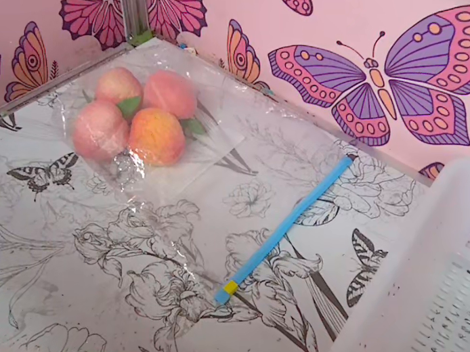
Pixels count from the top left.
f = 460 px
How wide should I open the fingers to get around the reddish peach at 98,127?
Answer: 6.3 centimeters
